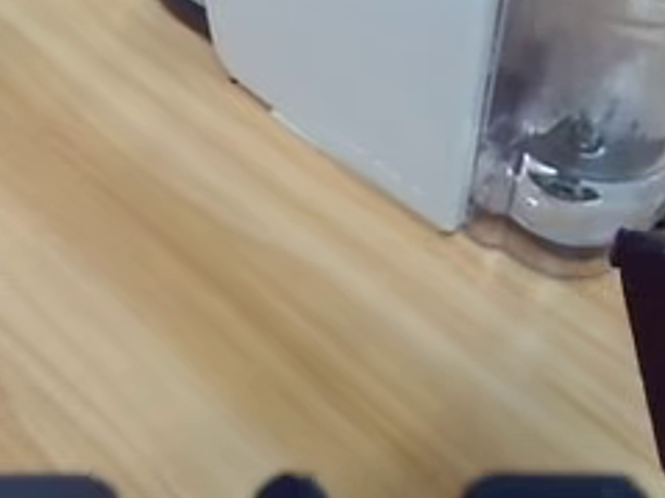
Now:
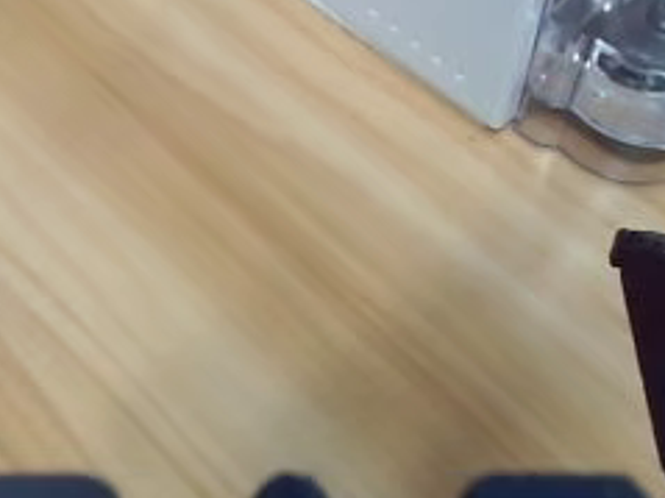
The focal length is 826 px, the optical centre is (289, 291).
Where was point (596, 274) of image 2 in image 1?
[543, 357]
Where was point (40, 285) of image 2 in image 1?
[51, 369]
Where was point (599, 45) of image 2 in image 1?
[527, 162]
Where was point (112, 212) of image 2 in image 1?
[116, 305]
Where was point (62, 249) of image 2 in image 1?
[71, 336]
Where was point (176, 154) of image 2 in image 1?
[173, 255]
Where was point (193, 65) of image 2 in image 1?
[188, 181]
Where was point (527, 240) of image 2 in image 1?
[477, 327]
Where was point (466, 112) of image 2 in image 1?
[423, 219]
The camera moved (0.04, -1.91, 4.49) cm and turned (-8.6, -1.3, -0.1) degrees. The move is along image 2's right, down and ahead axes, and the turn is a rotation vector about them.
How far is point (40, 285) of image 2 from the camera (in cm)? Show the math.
Match in image 1: (51, 369)
Lens distortion: small
Without the rotation = (51, 369) rotated by (8.6, 1.3, 0.1) degrees = (72, 244)
Parallax in y = 244 - 285 = -41 px
Pixels from centre = 244 - 291 = -47 px
Depth = (focal length * move down - pixels from centre * move ahead) / parallax = (826 * (-1.91) - (-47) * 4.49) / (-41) = (-1577.66 - (-211.03)) / (-41) = -1366.63 / (-41) = 33.3 cm
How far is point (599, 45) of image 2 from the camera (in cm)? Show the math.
Match in image 1: (527, 162)
Lens distortion: small
Without the rotation = (527, 162) rotated by (8.6, 1.3, 0.1) degrees = (557, 30)
Parallax in x = 557 - 599 = -42 px
Pixels from centre = 557 - 289 = 268 px
Depth = (focal length * move right - pixels from centre * move ahead) / parallax = (826 * 0.04 - 268 * 4.49) / (-42) = (33.04 - 1203.32) / (-42) = -1170.28 / (-42) = 27.9 cm
